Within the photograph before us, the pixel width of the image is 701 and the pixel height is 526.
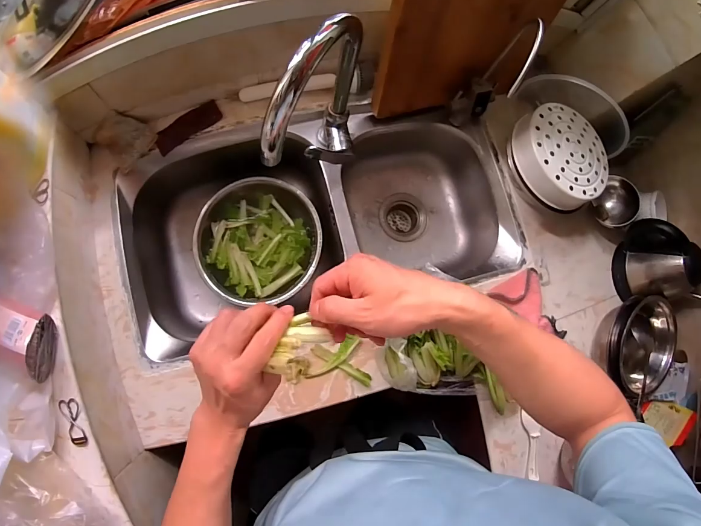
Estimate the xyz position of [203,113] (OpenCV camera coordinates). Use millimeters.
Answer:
(-272, -280, 611)

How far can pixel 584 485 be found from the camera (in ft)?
0.779

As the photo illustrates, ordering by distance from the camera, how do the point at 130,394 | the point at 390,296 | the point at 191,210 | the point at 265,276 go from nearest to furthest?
the point at 390,296, the point at 130,394, the point at 265,276, the point at 191,210

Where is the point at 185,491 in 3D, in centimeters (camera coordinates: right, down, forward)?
(-17.0, 22.2, 29.3)

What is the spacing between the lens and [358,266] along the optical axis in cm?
30.0

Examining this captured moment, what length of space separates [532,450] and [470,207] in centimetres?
52.5

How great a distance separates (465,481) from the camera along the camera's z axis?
11.33 inches

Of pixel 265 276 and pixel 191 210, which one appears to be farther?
pixel 191 210

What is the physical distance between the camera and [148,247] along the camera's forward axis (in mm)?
729

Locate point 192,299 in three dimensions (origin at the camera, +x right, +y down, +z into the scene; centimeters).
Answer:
(-34.5, 7.3, 75.7)

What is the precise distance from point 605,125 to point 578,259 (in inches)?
10.97

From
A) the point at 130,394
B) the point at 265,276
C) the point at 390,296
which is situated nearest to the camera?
the point at 390,296

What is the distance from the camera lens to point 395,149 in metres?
0.798

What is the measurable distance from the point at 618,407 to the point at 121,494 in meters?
0.666

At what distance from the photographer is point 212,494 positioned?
29.8cm

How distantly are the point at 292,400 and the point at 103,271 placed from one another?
42.0 centimetres

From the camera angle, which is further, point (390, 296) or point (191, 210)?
point (191, 210)

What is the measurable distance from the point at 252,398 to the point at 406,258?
572 mm

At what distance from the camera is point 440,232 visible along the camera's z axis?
818 millimetres

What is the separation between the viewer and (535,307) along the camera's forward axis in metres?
0.615

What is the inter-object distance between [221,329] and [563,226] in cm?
65.1

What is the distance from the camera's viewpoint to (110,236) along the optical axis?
0.583 metres
